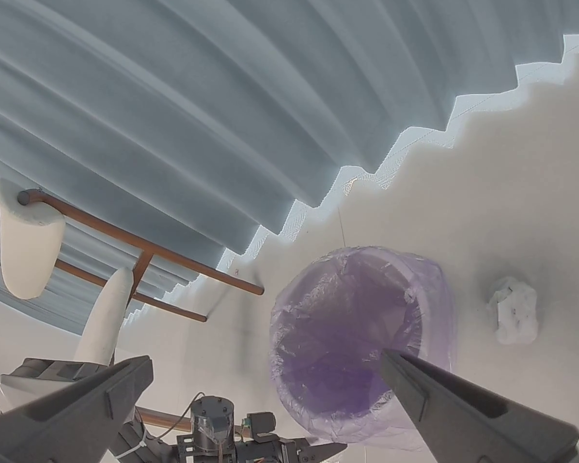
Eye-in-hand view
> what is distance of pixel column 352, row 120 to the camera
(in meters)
0.574 meters
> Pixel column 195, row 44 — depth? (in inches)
18.0 inches
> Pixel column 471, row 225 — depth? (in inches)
18.0 inches
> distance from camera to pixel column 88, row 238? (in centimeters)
85.1 centimeters
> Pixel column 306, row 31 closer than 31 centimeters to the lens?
No
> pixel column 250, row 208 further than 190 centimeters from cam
No
